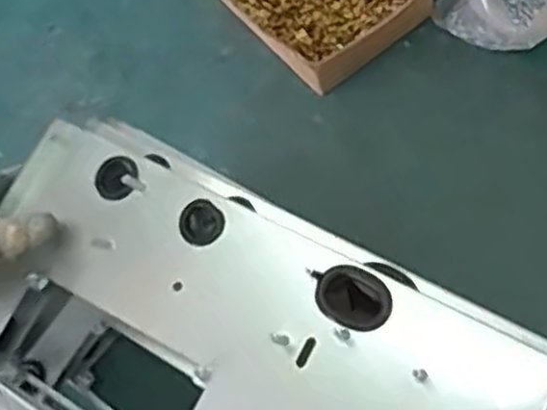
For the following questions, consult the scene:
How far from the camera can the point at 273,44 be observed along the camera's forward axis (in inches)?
26.10

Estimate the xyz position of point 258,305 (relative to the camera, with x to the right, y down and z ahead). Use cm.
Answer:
(-0.7, 5.9, 45.9)

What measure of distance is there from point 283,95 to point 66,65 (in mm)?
211

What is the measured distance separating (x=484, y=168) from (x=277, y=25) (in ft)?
0.730

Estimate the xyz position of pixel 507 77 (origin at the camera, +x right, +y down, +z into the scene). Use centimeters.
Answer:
(21.1, -11.5, 65.2)

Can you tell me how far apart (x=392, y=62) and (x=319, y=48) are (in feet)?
0.234

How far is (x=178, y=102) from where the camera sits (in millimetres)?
710

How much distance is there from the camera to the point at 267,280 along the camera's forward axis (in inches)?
18.15

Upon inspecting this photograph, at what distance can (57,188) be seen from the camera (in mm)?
526

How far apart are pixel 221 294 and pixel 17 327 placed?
144 mm

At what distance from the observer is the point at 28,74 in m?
0.754

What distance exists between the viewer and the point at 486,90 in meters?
0.652

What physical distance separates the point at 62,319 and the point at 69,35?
0.314 metres

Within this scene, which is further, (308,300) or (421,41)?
(421,41)

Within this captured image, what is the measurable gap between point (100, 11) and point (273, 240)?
1.316 ft

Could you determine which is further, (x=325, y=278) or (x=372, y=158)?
(x=372, y=158)

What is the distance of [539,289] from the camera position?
0.606m

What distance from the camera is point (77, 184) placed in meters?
0.524

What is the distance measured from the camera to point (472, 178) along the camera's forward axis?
642mm

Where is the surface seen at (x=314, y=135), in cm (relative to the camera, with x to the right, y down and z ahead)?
(3.7, -6.2, 67.0)

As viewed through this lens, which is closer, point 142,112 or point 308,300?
point 308,300
